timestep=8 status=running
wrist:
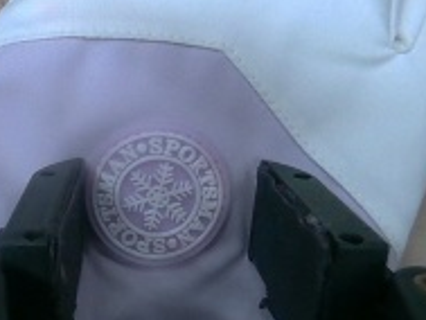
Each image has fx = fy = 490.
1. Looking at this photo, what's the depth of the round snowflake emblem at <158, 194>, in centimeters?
9.7
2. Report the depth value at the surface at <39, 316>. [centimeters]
6.7
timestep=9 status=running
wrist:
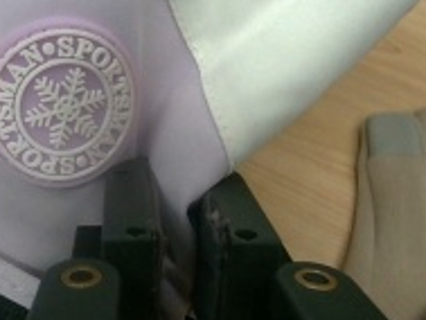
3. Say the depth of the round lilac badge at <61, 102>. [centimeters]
9.2
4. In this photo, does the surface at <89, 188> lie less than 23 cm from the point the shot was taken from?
yes
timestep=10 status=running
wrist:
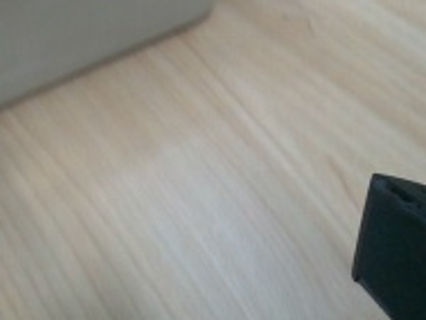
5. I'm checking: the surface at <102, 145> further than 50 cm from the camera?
no
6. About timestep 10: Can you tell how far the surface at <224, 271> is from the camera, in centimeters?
19.0
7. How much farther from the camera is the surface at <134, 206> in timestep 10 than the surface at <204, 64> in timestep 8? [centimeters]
10.2
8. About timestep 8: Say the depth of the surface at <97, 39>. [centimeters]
9.8
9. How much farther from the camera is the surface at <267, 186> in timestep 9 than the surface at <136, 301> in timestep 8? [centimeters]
12.4
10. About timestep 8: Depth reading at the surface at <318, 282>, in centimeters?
7.3
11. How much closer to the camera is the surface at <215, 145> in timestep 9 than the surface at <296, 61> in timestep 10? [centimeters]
16.7
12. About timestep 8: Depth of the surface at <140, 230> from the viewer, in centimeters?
9.6
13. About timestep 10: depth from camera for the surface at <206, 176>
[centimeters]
21.6
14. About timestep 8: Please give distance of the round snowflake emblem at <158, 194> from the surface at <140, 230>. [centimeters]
0.8
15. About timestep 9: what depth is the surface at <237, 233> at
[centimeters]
8.2
